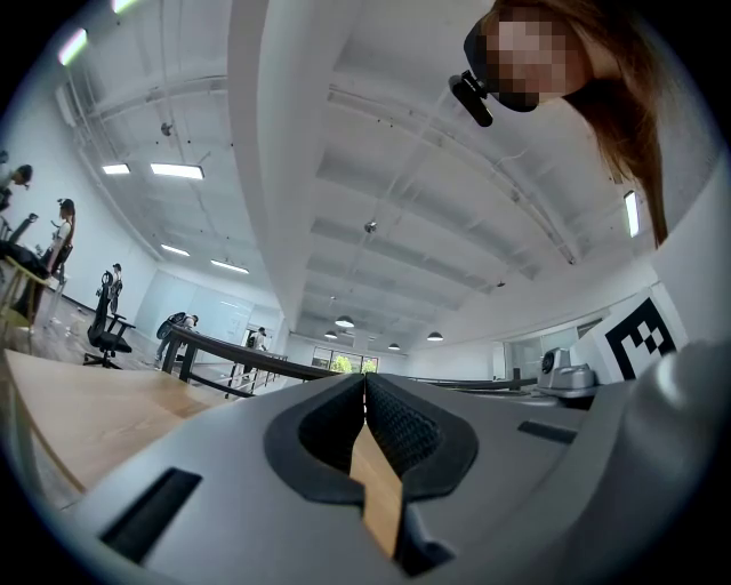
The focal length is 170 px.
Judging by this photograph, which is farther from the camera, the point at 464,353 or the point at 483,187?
the point at 464,353

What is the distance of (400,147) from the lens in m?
1.981

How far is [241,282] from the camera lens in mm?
5301

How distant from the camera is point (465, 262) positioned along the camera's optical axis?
13.295 feet

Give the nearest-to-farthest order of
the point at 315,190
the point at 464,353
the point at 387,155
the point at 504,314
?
the point at 387,155 → the point at 315,190 → the point at 504,314 → the point at 464,353

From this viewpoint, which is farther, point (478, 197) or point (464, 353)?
point (464, 353)

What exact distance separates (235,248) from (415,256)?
5251mm

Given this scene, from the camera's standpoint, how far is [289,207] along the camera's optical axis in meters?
2.002

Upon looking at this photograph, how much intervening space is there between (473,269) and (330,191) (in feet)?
13.201

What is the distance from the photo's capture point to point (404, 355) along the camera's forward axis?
676.7cm

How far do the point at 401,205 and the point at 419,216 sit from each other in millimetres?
389

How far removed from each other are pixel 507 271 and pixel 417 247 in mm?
2766

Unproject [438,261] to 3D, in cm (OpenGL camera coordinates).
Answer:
(188.8, 76.1, -423.1)

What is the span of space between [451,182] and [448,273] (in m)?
2.694

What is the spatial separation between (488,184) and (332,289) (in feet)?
16.911

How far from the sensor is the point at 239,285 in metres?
5.221

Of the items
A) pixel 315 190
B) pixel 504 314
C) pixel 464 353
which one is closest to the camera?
pixel 315 190

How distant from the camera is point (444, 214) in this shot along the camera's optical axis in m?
2.908

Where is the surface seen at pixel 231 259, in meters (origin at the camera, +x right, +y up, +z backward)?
(-4.339, 0.993, -4.748)

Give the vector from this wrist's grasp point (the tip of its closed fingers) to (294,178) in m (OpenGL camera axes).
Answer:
(-0.830, 1.352, -1.607)

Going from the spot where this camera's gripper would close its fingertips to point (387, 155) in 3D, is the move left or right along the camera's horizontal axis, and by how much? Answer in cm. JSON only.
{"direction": "right", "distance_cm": 32.3}

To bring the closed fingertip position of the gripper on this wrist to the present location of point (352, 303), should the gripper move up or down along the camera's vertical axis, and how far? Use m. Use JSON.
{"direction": "down", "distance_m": 0.403}

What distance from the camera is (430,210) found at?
114.77 inches

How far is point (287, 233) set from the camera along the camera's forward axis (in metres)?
2.373

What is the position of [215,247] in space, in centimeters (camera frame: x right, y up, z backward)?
(-483.7, 139.6, -446.6)

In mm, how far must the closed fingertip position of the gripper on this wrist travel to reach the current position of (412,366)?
7180

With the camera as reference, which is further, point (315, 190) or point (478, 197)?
point (315, 190)
